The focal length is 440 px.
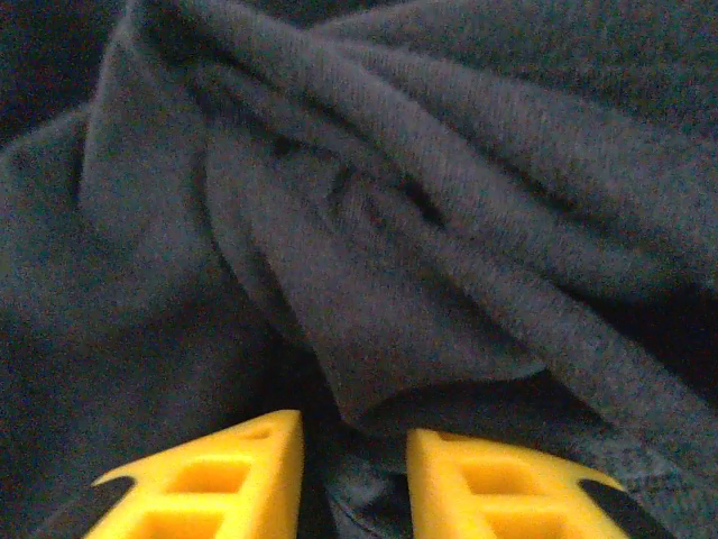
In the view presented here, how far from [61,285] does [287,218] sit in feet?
0.181

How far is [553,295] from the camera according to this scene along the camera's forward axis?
65 millimetres

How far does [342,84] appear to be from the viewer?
0.229 ft

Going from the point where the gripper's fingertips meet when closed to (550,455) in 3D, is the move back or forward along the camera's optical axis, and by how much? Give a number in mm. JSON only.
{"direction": "back", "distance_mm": 22}

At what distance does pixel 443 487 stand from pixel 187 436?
6.1 cm

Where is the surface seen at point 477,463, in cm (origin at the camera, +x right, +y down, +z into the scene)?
(2.0, 3.1, 7.1)

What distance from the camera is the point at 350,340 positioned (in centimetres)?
7.9

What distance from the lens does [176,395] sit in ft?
0.323

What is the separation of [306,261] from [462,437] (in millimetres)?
42

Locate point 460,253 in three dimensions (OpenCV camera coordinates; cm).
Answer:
(1.6, -0.3, 6.6)

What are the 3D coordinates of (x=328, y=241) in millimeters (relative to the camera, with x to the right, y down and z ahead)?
(-4, -6, 78)

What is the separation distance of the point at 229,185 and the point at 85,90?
0.292 ft

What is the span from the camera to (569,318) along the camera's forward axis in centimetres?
6.4

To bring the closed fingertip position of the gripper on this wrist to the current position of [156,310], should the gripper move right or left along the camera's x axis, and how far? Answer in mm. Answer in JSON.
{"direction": "left", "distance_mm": 43}

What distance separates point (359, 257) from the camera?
0.253 ft

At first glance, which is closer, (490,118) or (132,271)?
(490,118)

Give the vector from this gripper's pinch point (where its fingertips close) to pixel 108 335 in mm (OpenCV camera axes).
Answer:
(-55, -21, 4)

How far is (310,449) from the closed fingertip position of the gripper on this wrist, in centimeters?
1.4

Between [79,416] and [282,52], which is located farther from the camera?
[79,416]

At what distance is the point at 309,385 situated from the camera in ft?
0.334

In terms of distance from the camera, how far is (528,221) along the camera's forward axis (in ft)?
0.204

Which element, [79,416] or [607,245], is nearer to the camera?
[607,245]

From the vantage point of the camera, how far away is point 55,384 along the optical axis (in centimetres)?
10.1

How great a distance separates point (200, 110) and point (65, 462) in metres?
0.088

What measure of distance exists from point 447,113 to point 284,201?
3.2 centimetres
